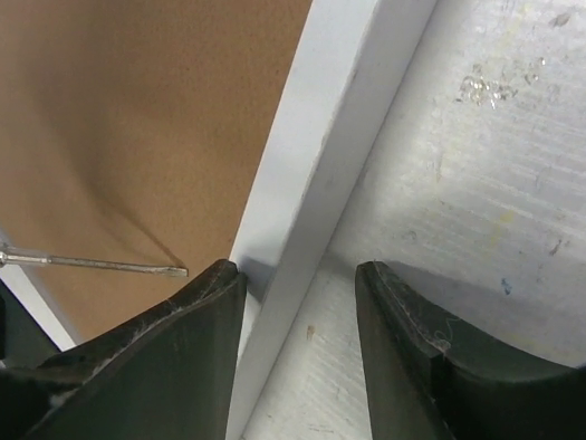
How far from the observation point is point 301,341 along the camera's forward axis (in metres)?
0.179

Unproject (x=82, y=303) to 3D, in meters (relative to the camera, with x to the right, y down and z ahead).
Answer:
(-0.108, 0.043, 0.252)

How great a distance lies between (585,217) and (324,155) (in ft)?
0.205

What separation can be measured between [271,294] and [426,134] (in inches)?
2.61

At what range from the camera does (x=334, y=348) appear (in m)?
0.169

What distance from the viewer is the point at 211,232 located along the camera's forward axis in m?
0.166

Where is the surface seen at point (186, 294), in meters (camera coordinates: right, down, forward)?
(-0.023, 0.016, 0.109)

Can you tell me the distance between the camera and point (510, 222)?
0.119 metres

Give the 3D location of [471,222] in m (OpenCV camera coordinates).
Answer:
(0.047, 0.001, 0.125)

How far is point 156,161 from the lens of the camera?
178 mm

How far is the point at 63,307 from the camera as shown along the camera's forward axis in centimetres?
26.9

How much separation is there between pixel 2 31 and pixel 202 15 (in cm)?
15.5

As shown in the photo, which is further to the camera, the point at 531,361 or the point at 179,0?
the point at 179,0

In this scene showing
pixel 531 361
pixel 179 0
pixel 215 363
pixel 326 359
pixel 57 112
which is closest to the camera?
pixel 531 361

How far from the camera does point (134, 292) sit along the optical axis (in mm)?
213

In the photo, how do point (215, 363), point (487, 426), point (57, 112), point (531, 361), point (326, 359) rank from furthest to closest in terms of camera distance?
1. point (57, 112)
2. point (326, 359)
3. point (215, 363)
4. point (531, 361)
5. point (487, 426)

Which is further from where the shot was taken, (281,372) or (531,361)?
(281,372)

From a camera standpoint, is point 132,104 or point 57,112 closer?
point 132,104

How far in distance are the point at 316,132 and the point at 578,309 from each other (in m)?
0.076

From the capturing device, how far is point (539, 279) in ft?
0.385

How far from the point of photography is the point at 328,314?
0.167 meters

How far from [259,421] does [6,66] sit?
0.215 meters

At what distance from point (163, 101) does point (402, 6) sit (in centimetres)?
9.2
